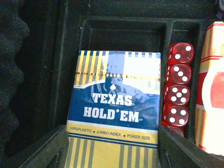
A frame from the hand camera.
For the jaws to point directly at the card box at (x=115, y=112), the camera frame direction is up.
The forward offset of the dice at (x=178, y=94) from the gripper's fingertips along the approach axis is 20 mm.
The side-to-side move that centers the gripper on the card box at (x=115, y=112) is 2 mm right.
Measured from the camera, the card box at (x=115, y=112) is 93 mm away.
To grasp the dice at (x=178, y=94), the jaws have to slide right.
